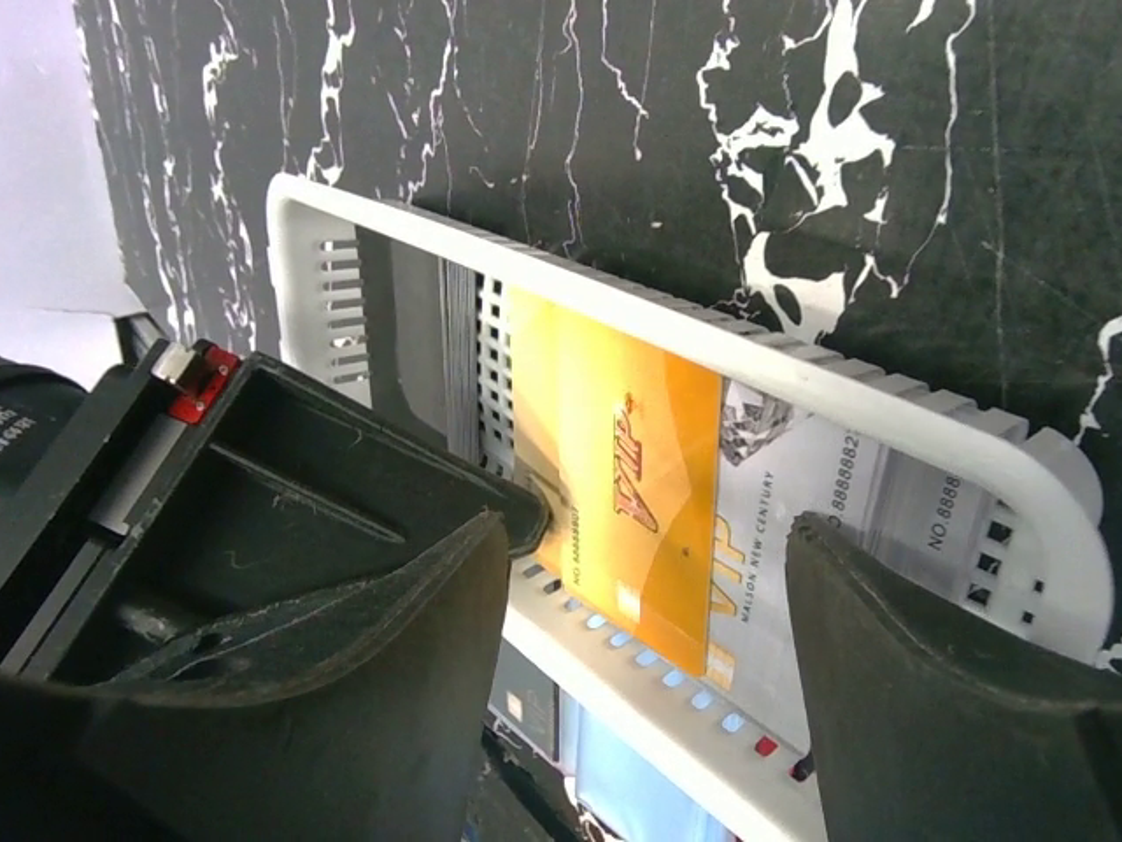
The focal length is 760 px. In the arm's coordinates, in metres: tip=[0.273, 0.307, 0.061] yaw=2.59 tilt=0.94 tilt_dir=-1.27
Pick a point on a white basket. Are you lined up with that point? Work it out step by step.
White basket: at (682, 727)
Spot straight below the gripper: (721, 493)
Error right in the image ≈ -0.002 m
Error up in the image ≈ -0.058 m
Image right, in the arm's axes = (cos(yaw), sin(yaw)) = (cos(2.59), sin(2.59)) = (-0.852, 0.524)
Image up, in the arm's axes = (-sin(yaw), cos(yaw)) = (-0.524, -0.852)
Move = error right × image right + error up × image up = -0.002 × (-0.852, 0.524) + (-0.058) × (-0.524, -0.852) = (0.032, 0.048) m
Target = tip + move = (0.273, 0.307) + (0.032, 0.048) = (0.305, 0.355) m
Length of the move = √(0.032² + 0.048²) = 0.058 m
Lined up (within 0.02 m)? 0.058 ≥ 0.02, so no
